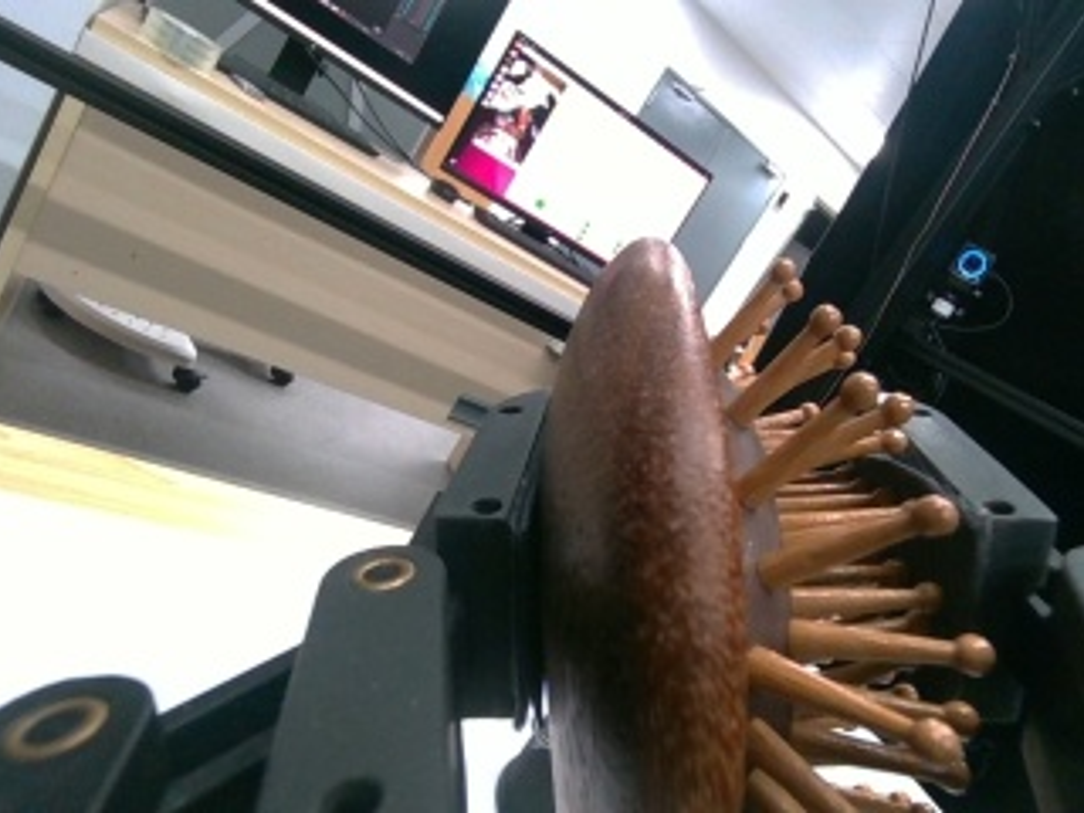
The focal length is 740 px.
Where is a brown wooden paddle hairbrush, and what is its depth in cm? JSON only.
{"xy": [696, 716], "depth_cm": 6.3}
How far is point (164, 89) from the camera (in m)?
1.095
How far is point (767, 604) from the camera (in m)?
0.085
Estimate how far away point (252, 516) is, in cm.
46.2
